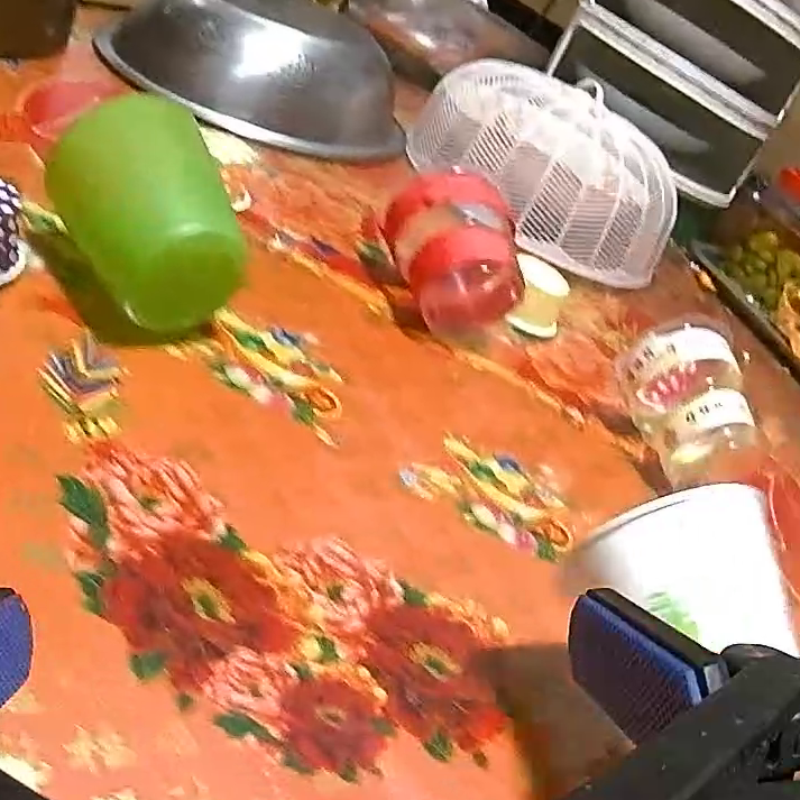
<question>Going by the photo, to move the steel colander to where the red jar is, would you go right or left?</question>
<answer>Right.</answer>
<question>The green cup doesn't move, so does the steel colander have to travel farther from the camera or closer to the camera to get to it?</question>
<answer>Closer.</answer>
<question>In the wrist camera image, does the red jar need to be moved right or left to be at the green cup?</question>
<answer>Left.</answer>
<question>Is the green cup too wide to fit between gripper fingers that open to 0.12m?</question>
<answer>No.</answer>
<question>In the frame, which way do you look from the green cup to find the steel colander: down or up?</question>
<answer>Up.</answer>
